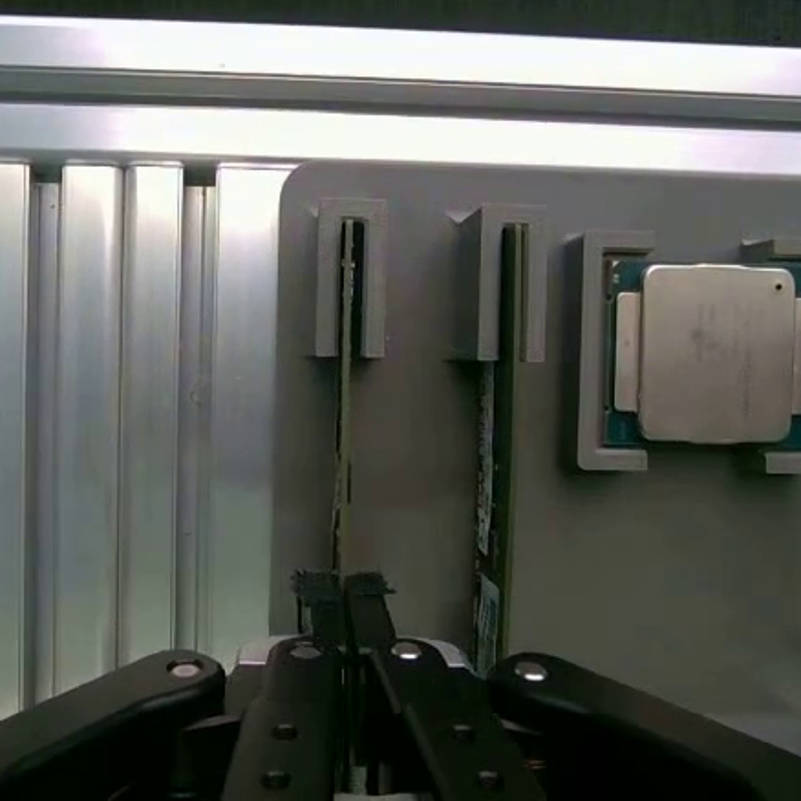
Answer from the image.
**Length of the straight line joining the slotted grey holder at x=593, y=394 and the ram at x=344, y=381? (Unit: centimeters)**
6.3

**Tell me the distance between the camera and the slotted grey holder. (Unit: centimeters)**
17.4

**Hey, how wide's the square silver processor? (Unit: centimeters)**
3.9

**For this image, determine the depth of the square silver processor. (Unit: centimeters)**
17.2

